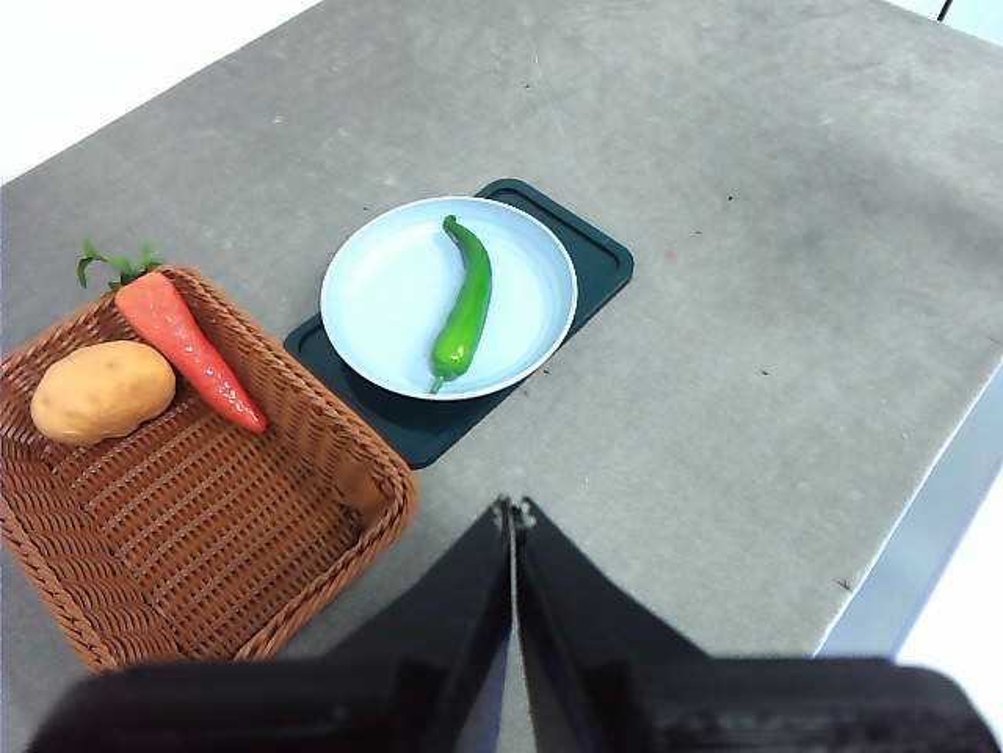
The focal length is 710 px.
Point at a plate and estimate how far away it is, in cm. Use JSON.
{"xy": [395, 275], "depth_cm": 59.9}
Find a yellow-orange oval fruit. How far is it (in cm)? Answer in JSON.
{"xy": [105, 388], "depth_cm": 47.0}
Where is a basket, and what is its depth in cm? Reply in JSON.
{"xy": [193, 537], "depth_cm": 47.0}
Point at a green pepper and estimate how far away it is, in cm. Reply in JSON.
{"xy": [458, 341], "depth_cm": 53.1}
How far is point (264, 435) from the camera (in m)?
0.511
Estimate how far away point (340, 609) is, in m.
0.454
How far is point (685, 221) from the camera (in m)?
0.632
